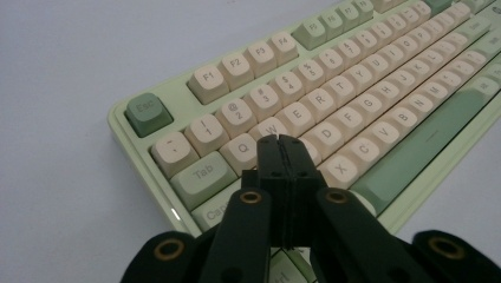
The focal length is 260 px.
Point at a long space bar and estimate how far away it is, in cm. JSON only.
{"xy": [394, 172], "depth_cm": 13.1}
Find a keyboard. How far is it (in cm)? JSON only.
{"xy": [371, 81], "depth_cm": 16.5}
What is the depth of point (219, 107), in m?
0.143
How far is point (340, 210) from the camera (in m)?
0.065
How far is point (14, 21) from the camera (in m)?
0.212
